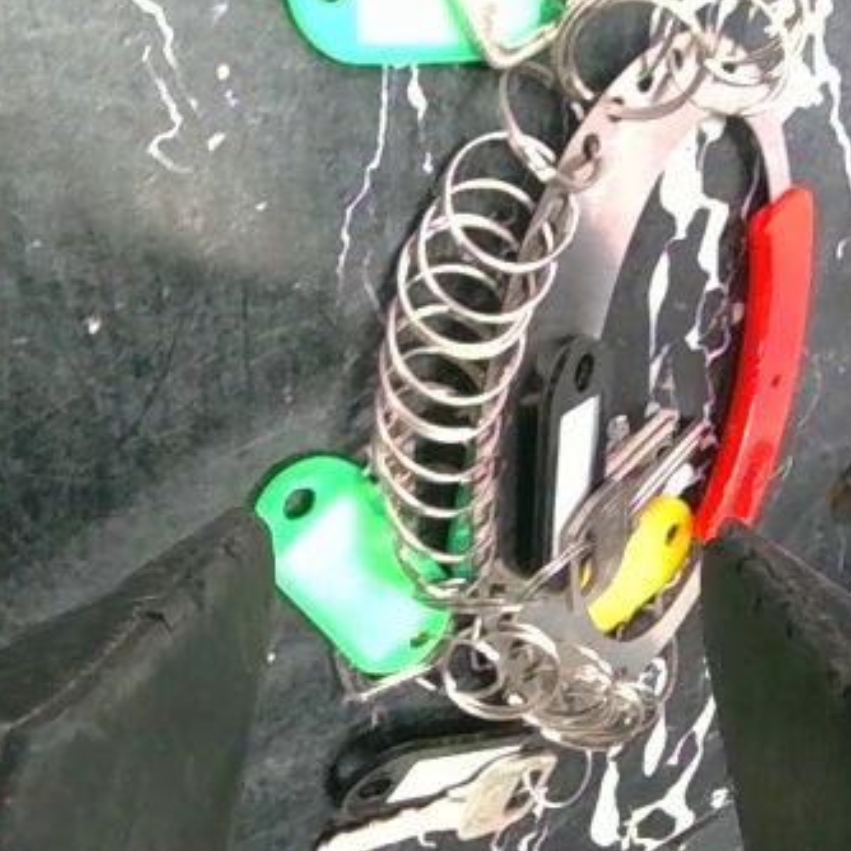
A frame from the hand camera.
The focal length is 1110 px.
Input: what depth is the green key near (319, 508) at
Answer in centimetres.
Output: It's roughly 17.6 centimetres from the lens.
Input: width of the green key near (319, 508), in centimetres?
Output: About 2.0 centimetres.
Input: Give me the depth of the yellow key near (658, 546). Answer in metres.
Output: I'd estimate 0.234 metres.
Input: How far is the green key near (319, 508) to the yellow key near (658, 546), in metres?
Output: It comes to 0.087 metres.
